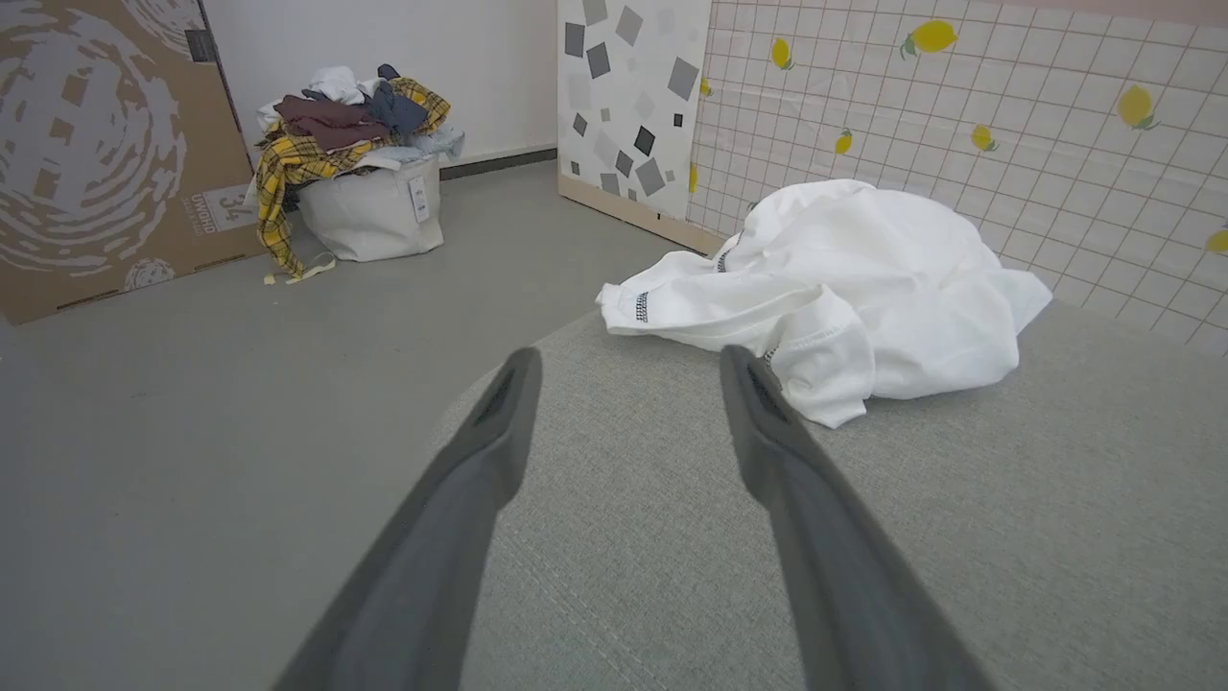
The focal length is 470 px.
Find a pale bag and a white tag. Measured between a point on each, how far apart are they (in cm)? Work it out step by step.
Pale bag: pixel (373, 216), depth: about 120.1 cm
White tag: pixel (419, 197), depth: about 123.8 cm
Gap in the image plane: about 11.9 cm
Depth gap = 123.8 - 120.1 = 3.7 cm
Total distance = sqrt(gap in the image plane^2 + depth gap^2) = sqrt(11.9^2 + 3.7^2) = 12.5 cm
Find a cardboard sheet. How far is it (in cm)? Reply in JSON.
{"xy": [96, 144], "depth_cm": 97.6}
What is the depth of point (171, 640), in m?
0.532
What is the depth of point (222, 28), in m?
1.207
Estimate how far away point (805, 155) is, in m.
1.030
